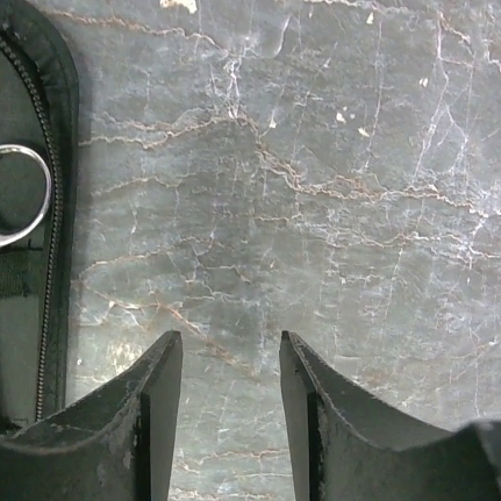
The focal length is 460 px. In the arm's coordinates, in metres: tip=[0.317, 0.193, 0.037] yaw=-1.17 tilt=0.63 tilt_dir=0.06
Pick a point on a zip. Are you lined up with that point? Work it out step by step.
Zip: pixel (51, 148)
Going straight down, the gripper lands at: (215, 315)
Gap right in the picture ≈ -0.049 m
Gap up in the picture ≈ 0.061 m
Picture right, in the arm's axes = (cos(yaw), sin(yaw)) = (cos(-1.17), sin(-1.17)) = (0.390, -0.921)
Picture up, in the arm's axes = (-sin(yaw), cos(yaw)) = (0.921, 0.390)
Move = gap right × picture right + gap up × picture up = -0.049 × (0.390, -0.921) + 0.061 × (0.921, 0.390) = (0.037, 0.069) m
Goal = tip + move = (0.317, 0.193) + (0.037, 0.069) = (0.354, 0.262) m
Distance to move = √(0.037² + 0.069²) = 0.078 m
Lined up (within 0.02 m)? 0.078 ≥ 0.02, so no
